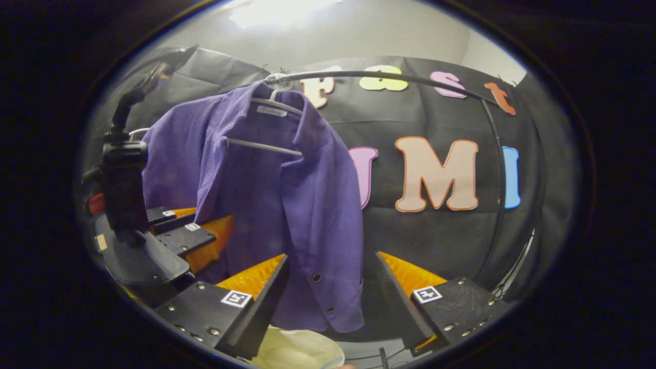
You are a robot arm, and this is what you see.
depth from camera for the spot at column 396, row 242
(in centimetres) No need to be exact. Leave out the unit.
54

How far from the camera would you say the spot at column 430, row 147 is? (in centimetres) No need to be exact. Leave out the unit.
50

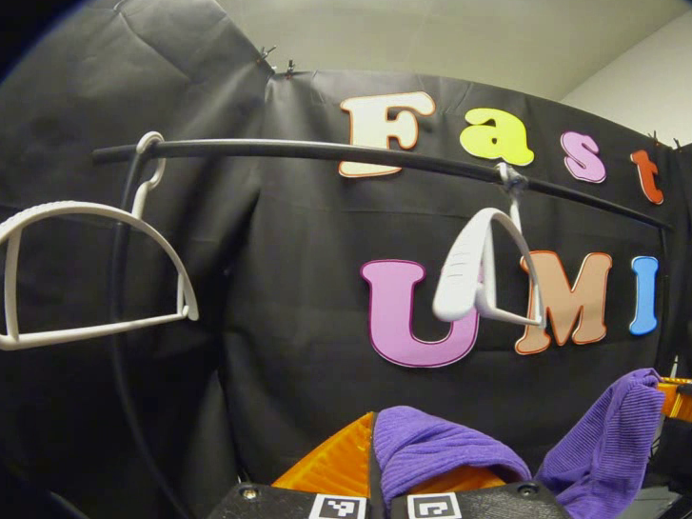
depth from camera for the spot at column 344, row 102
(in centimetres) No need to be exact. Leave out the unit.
77

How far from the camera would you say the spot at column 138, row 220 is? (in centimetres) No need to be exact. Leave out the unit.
21

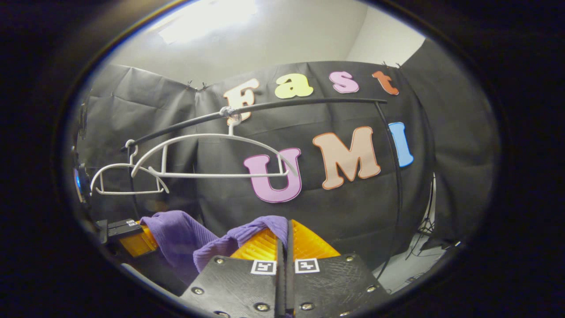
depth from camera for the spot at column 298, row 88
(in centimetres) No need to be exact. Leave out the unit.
76

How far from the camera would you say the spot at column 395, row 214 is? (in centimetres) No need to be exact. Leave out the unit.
58

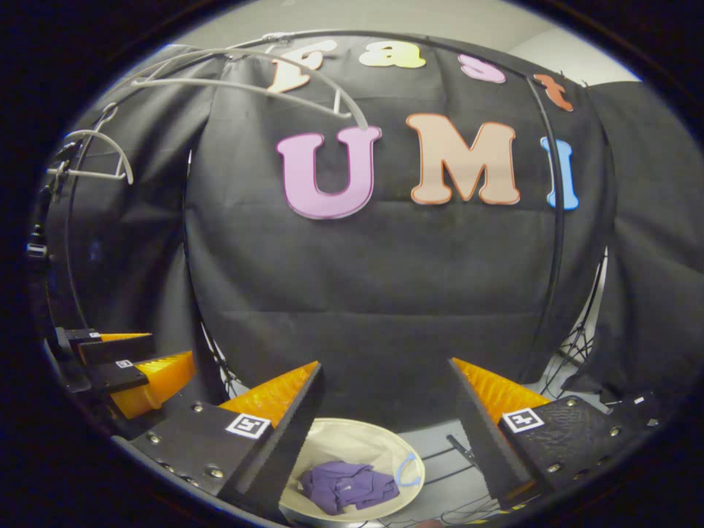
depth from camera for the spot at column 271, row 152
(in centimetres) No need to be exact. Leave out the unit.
60

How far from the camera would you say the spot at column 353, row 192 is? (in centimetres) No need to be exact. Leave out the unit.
60

